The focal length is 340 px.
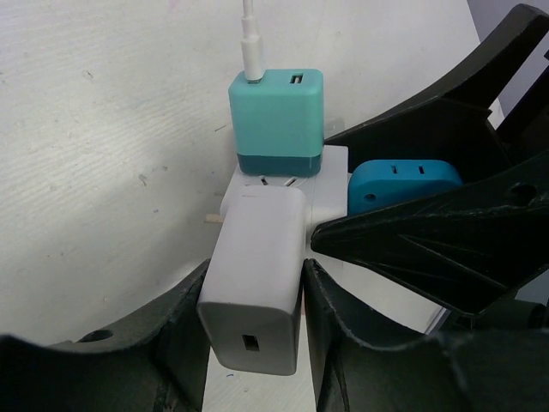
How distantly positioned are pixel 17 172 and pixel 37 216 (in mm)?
24

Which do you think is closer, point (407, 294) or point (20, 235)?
point (20, 235)

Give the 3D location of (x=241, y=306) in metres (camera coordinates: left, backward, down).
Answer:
(0.012, -0.103, 0.030)

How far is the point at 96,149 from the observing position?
18.7cm

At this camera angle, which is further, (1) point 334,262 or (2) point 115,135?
(2) point 115,135

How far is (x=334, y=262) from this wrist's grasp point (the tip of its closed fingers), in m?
0.040

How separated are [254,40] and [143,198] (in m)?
0.116

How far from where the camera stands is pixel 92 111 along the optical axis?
0.187 m

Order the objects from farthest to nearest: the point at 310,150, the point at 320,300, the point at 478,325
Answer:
1. the point at 478,325
2. the point at 310,150
3. the point at 320,300

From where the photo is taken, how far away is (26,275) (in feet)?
0.550

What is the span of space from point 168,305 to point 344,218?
8.1cm

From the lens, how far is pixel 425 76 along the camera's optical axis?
363mm

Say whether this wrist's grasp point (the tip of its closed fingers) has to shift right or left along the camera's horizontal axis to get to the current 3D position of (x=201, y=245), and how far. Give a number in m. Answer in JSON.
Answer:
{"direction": "left", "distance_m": 0.043}

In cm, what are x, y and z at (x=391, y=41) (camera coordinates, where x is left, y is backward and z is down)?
(-11.2, -33.4, -16.9)

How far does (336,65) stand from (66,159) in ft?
0.730

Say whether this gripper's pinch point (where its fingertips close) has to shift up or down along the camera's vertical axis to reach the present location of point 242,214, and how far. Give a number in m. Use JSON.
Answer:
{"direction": "up", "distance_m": 0.022}

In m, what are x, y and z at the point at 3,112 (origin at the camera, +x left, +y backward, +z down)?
(0.139, -0.166, -0.048)

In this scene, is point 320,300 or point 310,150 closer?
point 320,300

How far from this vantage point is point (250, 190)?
13.6cm

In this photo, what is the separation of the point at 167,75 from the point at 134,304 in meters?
0.142

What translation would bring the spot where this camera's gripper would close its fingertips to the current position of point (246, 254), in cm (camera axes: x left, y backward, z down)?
(0.3, 3.3, -0.9)

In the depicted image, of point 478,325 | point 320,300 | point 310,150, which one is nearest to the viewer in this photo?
point 320,300

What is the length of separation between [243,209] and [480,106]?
5.27 inches

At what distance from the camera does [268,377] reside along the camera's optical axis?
24.0 cm

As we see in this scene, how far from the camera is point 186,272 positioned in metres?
0.212

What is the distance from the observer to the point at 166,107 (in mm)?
210

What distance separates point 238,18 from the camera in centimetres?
24.1
